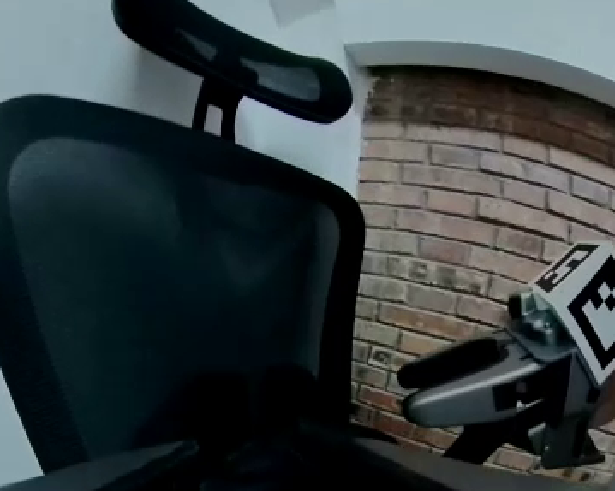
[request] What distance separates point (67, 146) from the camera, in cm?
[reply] 18.9 cm
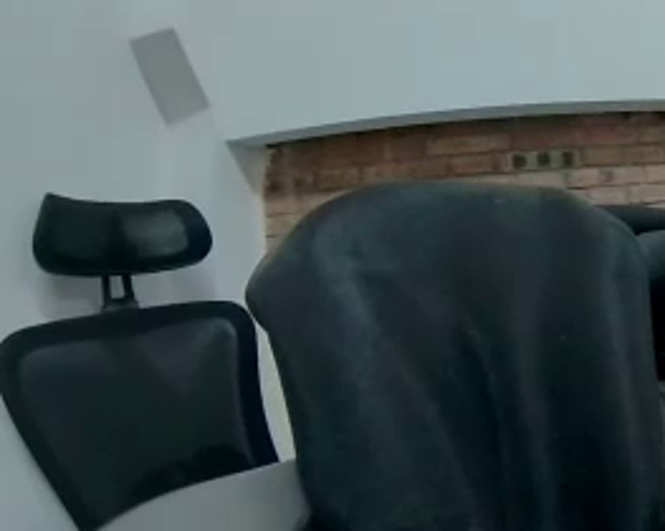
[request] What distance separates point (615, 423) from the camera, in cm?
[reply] 5.6 cm
